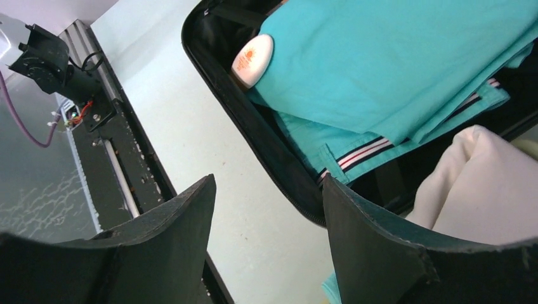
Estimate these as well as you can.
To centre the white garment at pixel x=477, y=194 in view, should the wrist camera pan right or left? Right.
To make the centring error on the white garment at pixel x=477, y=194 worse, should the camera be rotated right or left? Left.
